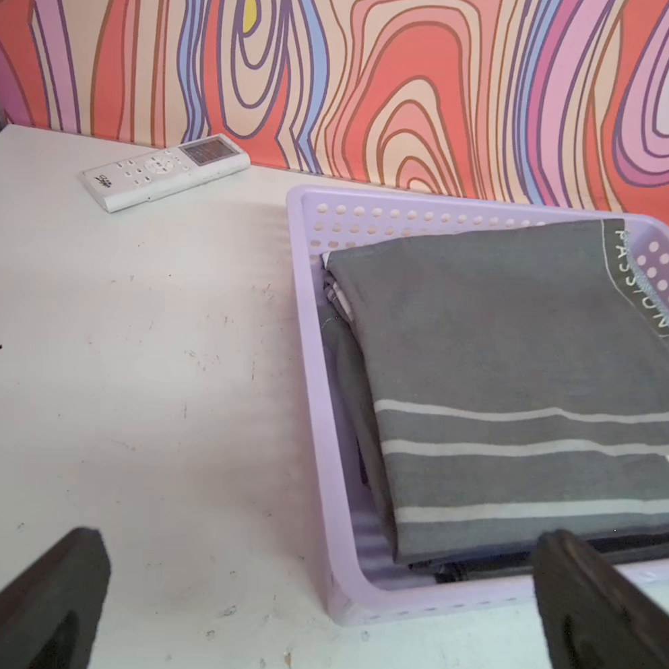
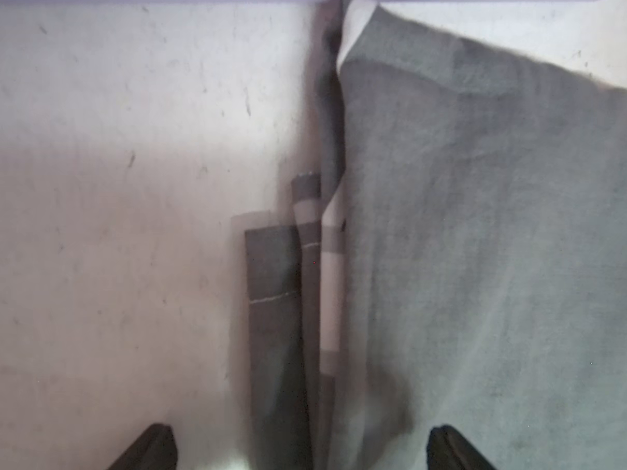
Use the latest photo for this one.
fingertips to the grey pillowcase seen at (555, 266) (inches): 4.0
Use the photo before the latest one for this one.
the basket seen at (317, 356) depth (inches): 9.3
